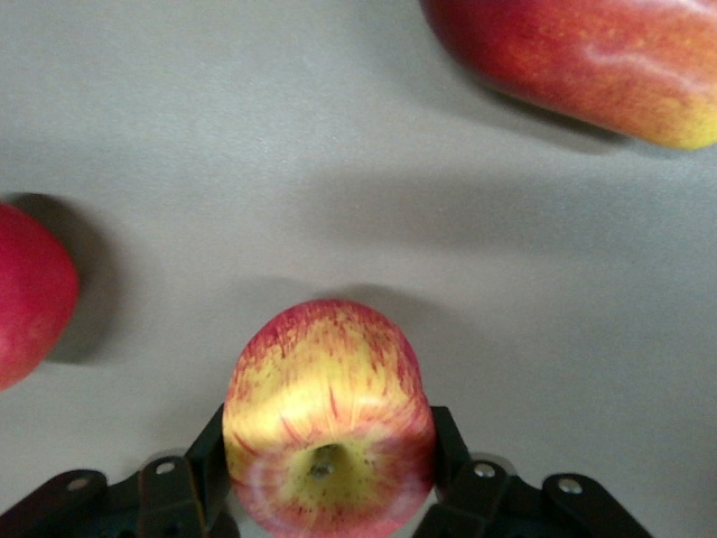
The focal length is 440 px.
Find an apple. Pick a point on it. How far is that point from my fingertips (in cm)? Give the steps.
Where the fingertips would meet: pixel (334, 438), depth ≈ 16.4 cm
Apple: pixel (329, 430), depth ≈ 11.6 cm
Forward = object depth − fingertip depth = 11.6 − 16.4 = -4.8 cm
Right of the fingertips ≈ 0.2 cm
Down from the fingertips ≈ -2.0 cm
Distance = √(forward² + right² + down²) = √((-4.8)² + 0.2² + (-2.0)²) = 5.2 cm
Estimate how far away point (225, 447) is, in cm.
12.5
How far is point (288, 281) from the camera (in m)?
0.194
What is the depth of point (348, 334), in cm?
12.9
